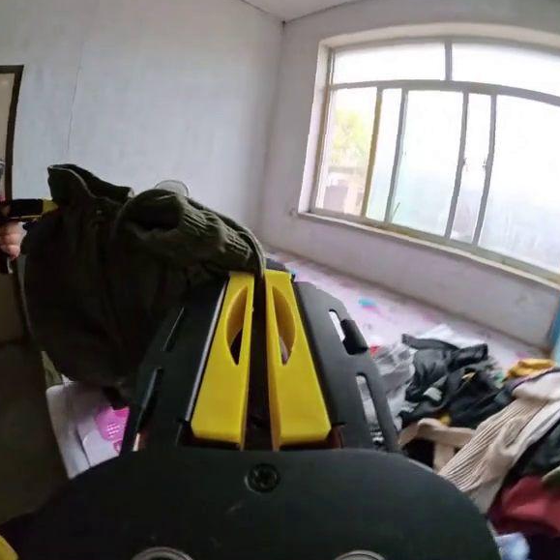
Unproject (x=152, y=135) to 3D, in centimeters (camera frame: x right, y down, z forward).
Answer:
(-106.7, -122.0, 193.7)

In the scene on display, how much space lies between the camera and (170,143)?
2081 mm

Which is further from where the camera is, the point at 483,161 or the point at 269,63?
the point at 269,63

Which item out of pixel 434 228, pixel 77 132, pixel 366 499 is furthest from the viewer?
pixel 434 228

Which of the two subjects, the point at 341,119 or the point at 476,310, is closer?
the point at 476,310

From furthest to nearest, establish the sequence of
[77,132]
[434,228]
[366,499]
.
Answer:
[434,228] → [77,132] → [366,499]

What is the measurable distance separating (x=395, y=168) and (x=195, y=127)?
186.6cm

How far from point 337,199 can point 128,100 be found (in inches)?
84.45

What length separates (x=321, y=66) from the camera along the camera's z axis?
90.53 inches

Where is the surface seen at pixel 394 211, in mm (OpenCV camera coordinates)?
(1050, -612, 2323)

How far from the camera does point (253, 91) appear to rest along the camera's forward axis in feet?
8.038

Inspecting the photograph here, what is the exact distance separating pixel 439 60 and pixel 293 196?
1982 millimetres

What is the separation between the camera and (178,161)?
2.203 meters

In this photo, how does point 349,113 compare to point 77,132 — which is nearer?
point 77,132

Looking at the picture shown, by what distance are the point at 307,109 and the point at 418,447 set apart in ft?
9.469

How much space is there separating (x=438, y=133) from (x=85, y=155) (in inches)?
113.10

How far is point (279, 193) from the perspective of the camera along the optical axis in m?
2.925

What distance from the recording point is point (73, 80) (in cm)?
126.7

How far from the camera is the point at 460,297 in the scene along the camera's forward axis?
1856 millimetres

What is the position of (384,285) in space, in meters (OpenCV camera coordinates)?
(0.908, 0.054, 2.276)

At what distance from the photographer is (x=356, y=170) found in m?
2.486

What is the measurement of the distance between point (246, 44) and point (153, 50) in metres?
1.038

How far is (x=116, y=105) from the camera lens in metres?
1.600
